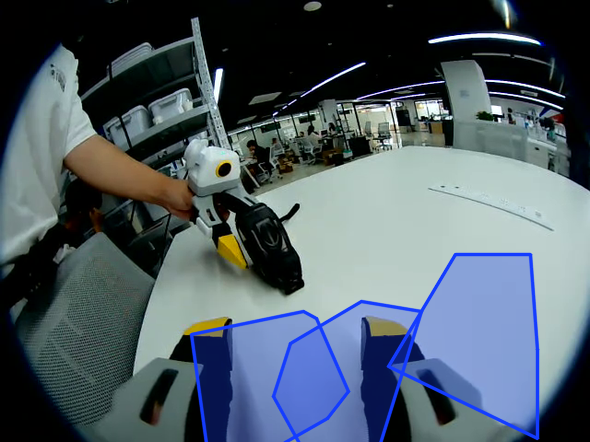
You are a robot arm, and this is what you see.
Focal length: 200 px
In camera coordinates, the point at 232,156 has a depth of 10.2 inches.
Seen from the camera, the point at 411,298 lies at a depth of 5.7 inches.
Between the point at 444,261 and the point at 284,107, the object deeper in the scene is the point at 284,107.
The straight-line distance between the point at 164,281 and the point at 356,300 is 13.1 inches.
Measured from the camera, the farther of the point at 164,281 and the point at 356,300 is the point at 164,281.
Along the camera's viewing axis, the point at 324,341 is 5.4 inches out.
